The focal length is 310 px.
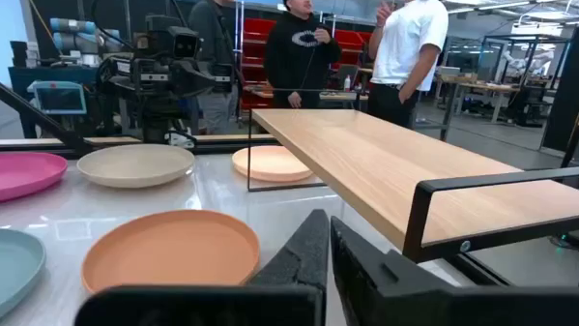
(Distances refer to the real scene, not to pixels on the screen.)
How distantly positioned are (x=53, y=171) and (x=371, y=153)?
1.758ft

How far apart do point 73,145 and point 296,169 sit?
0.45 meters

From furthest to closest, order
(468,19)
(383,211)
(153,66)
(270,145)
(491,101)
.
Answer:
(491,101) > (468,19) > (270,145) > (153,66) > (383,211)

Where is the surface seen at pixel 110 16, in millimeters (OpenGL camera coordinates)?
(-2182, 1780, -3849)

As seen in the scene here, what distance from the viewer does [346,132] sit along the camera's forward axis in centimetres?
39.2

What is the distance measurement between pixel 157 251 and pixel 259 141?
0.49 m

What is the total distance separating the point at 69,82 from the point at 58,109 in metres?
0.22

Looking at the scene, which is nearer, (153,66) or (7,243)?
(7,243)

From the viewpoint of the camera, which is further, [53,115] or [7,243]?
[53,115]

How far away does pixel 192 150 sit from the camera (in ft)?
2.38

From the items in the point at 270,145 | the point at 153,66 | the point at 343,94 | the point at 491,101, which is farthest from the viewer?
the point at 491,101

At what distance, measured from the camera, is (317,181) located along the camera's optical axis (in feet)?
2.01

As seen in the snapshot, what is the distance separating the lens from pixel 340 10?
492.2cm

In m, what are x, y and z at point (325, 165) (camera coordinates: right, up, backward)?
(0.031, -0.003, -0.274)

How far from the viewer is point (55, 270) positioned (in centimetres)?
33.3

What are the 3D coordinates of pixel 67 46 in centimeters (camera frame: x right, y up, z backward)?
(-162.3, 84.6, -230.2)

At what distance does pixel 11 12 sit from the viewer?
11.398 feet

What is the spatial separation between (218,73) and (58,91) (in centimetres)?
227.7

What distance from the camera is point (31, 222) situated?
0.41 metres

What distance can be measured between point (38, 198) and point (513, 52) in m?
5.88

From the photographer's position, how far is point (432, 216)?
0.20 m

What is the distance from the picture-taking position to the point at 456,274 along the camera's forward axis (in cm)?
38.4

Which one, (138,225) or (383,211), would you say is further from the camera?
(138,225)
